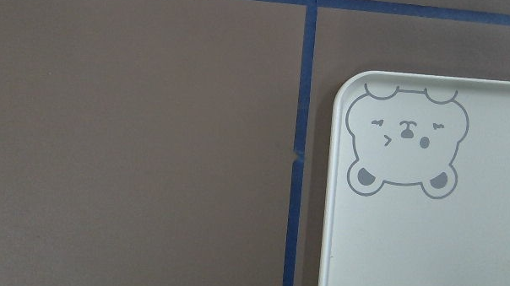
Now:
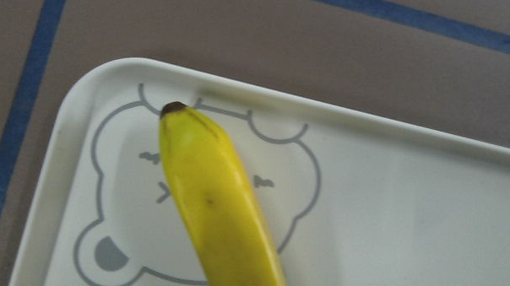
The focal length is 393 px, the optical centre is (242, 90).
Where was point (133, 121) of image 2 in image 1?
[365, 103]
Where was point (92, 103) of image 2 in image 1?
[342, 97]
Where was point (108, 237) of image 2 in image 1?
[363, 168]
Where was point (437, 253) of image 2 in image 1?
out of view
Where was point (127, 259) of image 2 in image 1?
[375, 177]
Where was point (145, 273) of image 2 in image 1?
[385, 183]
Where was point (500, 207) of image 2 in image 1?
out of view
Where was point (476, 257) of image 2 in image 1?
out of view
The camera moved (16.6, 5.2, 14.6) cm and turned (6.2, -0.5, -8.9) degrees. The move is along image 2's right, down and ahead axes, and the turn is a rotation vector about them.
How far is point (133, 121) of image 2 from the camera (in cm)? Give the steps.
Match in image 1: (365, 103)
Lens distortion: small
Without the rotation = (365, 103) rotated by (-6.2, 0.5, 8.9) degrees = (363, 165)
Shift in x = 363 − 133 = 230 px
Pixels from centre = 363 − 242 = 121 px
Depth = (focal length × move right − pixels from centre × move ahead) / shift = (393 × 16.6 − 121 × 14.6) / 230 = (6523.8 − 1766.6) / 230 = 4757.2 / 230 = 20.7 cm
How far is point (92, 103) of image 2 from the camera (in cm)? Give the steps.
Match in image 1: (342, 97)
Lens distortion: small
Without the rotation = (342, 97) rotated by (-6.2, 0.5, 8.9) degrees = (341, 156)
Shift in x = 341 − 92 = 249 px
Pixels from centre = 341 − 242 = 99 px
Depth = (focal length × move right − pixels from centre × move ahead) / shift = (393 × 16.6 − 99 × 14.6) / 249 = (6523.8 − 1445.4) / 249 = 5078.4 / 249 = 20.4 cm
